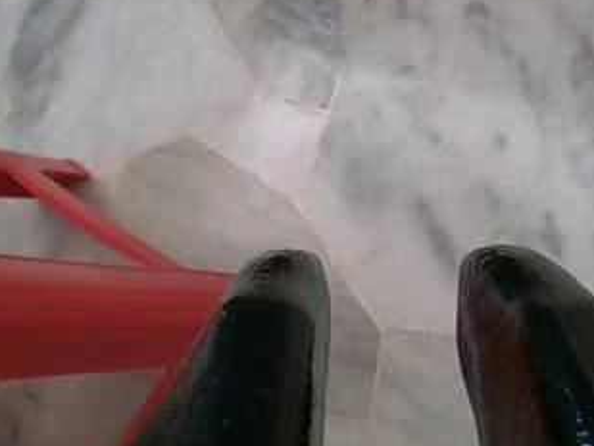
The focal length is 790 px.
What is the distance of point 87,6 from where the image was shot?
90.8 centimetres

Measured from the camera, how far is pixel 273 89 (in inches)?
31.05

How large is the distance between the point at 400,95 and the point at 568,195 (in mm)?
181

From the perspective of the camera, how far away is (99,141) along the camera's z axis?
2.855ft

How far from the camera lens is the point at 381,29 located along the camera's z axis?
29.54 inches

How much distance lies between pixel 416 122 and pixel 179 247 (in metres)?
0.27

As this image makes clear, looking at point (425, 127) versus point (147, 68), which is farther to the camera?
point (147, 68)

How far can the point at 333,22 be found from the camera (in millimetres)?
773

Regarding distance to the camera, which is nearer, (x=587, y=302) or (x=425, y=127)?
(x=587, y=302)

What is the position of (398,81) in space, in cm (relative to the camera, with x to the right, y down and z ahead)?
(9.7, -13.2, 73.4)

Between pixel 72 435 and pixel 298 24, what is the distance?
1.604 ft

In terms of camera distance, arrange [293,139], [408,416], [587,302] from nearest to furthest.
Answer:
[587,302] < [408,416] < [293,139]

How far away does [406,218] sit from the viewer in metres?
0.71

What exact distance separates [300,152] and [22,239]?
350mm

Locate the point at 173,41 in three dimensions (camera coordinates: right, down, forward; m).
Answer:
(-0.131, -0.194, 0.849)

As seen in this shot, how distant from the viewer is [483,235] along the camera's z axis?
2.225ft

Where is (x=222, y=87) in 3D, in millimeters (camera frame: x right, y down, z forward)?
(-76, -139, 815)

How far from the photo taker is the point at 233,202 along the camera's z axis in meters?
0.79

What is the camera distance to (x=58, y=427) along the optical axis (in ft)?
2.78

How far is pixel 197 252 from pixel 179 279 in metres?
0.16

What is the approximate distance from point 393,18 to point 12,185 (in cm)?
40.2

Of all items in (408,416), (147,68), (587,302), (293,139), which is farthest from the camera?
(147,68)
